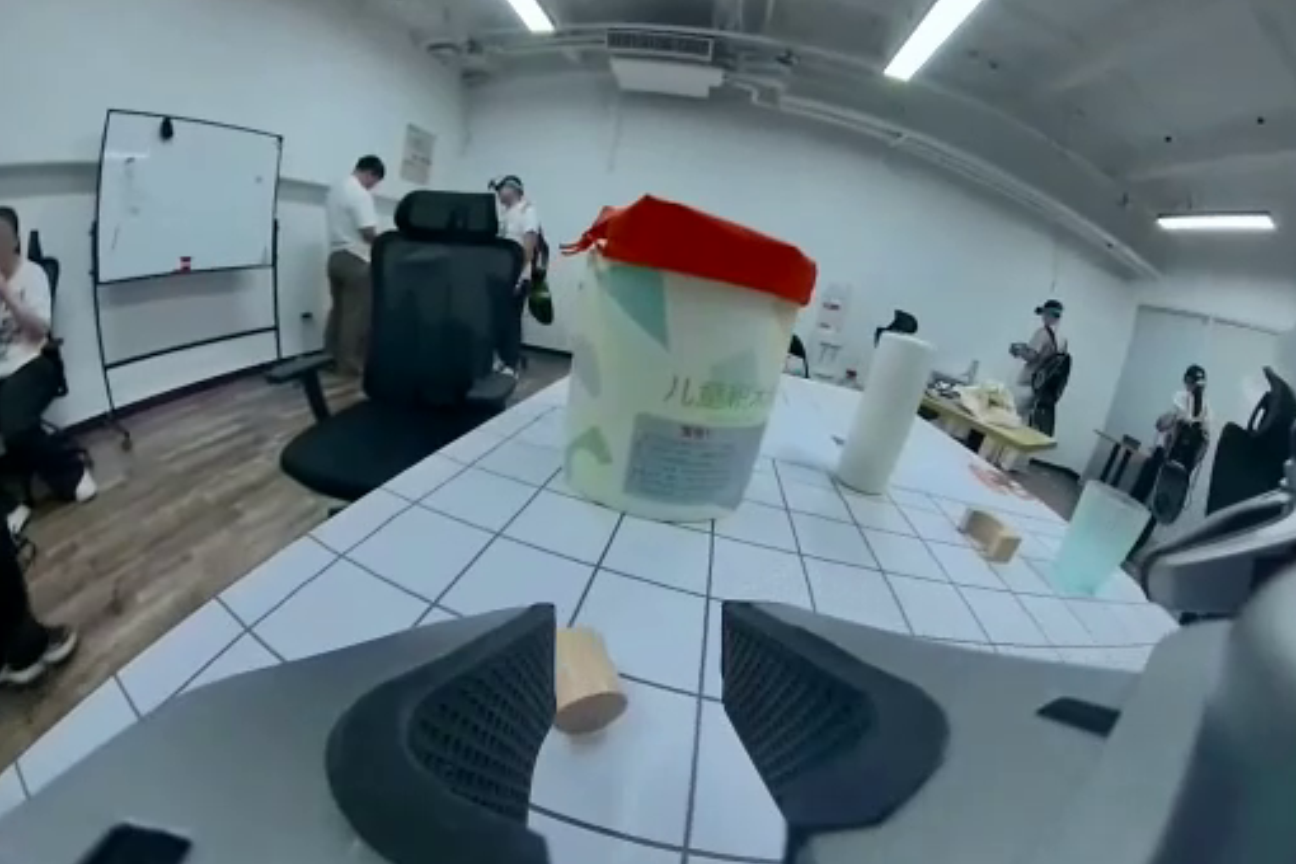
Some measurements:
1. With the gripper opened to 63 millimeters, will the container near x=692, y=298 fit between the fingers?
no
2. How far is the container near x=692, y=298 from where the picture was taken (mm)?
229 millimeters
